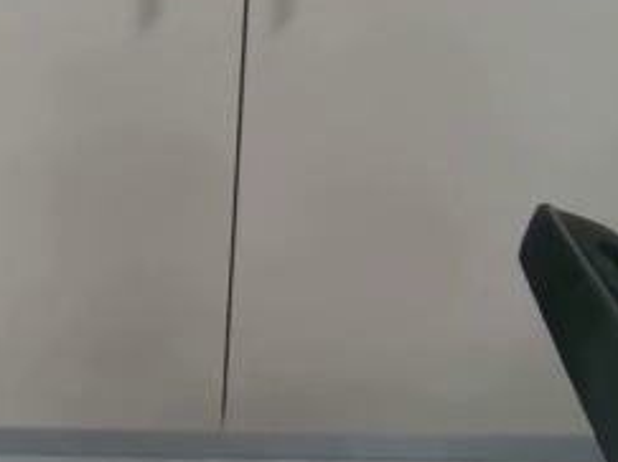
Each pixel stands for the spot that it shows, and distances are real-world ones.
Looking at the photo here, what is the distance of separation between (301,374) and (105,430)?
198mm

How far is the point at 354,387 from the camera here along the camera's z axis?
757 millimetres

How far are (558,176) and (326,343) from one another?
0.228m

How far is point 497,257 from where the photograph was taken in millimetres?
674

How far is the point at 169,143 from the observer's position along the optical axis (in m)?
0.574

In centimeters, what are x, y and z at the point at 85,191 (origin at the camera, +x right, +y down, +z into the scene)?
(-16.6, -2.9, 59.1)

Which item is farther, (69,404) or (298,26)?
(69,404)

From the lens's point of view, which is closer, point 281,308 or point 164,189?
point 164,189

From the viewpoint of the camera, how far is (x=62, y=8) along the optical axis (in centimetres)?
50.4

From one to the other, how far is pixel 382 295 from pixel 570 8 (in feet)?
0.840

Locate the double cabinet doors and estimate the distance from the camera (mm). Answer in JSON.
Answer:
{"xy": [237, 112], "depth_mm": 566}

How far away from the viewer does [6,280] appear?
63.4 centimetres

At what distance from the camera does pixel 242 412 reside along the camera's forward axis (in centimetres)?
76.8

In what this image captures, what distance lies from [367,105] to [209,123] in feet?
0.350

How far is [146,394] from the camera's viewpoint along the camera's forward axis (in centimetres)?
73.8

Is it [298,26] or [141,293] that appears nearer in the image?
[298,26]

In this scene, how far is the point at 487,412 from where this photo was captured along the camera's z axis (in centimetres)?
79.3

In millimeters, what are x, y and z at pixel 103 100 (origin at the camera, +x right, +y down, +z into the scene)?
(-140, -89, 547)
